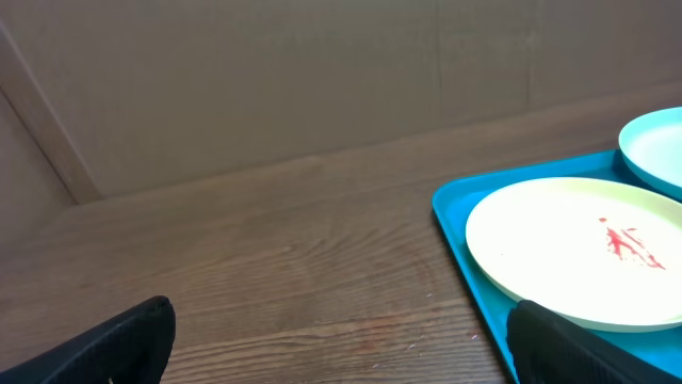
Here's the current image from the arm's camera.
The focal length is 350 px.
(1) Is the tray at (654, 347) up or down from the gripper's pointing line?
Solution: It's down in the gripper's frame.
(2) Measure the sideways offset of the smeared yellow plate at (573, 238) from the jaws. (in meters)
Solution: It comes to 0.211 m right.
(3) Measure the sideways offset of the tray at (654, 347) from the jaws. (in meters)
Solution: It comes to 0.205 m right.
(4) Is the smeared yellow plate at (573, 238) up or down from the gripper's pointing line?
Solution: It's down.
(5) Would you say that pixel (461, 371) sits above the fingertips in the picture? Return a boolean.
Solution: False.
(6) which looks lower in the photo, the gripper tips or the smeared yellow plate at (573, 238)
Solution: In the photo, the gripper tips appear lower than the smeared yellow plate at (573, 238).
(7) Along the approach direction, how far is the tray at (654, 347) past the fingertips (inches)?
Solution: Around 3.4 in to go.
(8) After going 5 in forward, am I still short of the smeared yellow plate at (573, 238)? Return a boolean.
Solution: True
